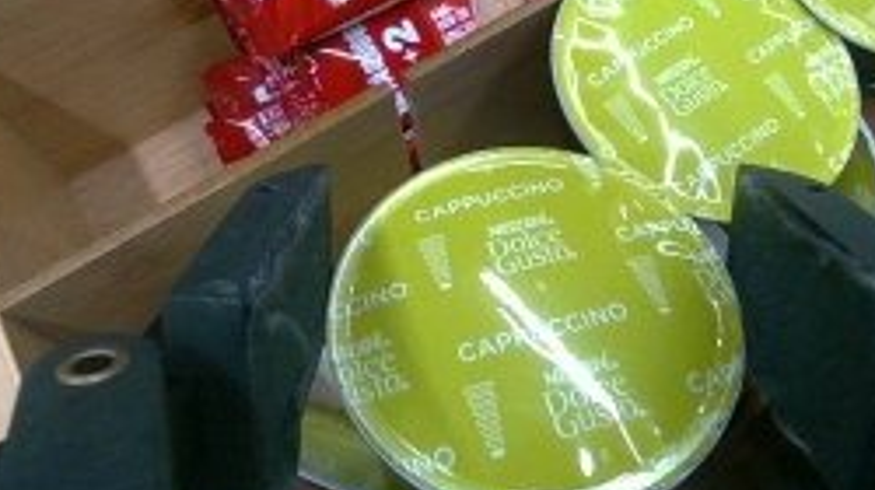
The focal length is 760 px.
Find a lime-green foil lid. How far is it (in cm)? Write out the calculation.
Position in the image: (533, 348)
Edges: (330, 336), (740, 336)
Size in the image = 740 - 330 = 410 px
True size ~ 4.3 cm
Depth = focal length * true size / size in the image = 760 * 4.3 / 410 = 8.0 cm
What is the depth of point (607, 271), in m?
0.083
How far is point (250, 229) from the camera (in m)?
0.079
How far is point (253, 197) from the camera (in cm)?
8.6
